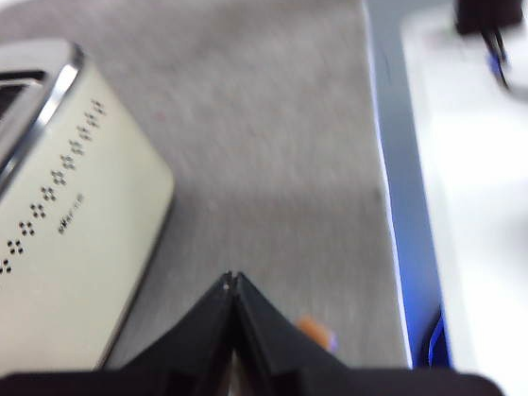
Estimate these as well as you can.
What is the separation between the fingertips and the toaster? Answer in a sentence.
The separation between the fingertips and the toaster measures 198 mm.
